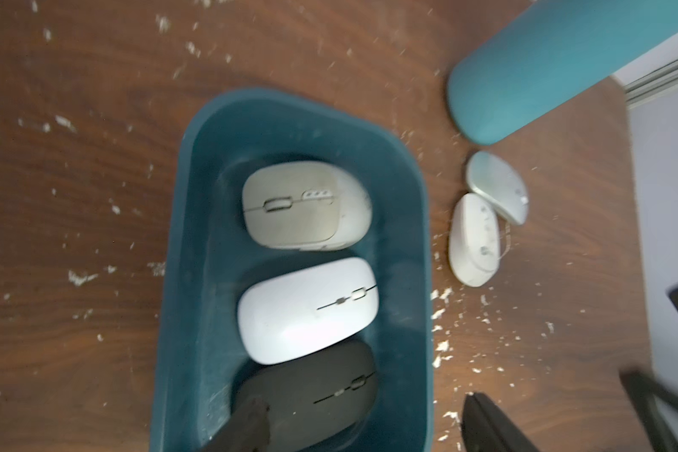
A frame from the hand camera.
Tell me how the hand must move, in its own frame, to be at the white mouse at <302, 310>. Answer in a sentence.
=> It's 4.0cm to the left, 3.6cm down and 9.5cm forward in the gripper's frame.
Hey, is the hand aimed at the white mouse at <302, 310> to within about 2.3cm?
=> no
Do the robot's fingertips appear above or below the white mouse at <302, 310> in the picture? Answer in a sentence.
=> The robot's fingertips appear below the white mouse at <302, 310> in the picture.
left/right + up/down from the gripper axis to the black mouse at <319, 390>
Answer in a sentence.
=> It's 2.9cm to the left and 8.5cm down in the gripper's frame.
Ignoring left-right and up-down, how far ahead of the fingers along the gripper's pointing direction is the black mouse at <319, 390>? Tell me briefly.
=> 7.4cm along the approach axis.
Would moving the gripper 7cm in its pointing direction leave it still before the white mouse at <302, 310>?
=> yes
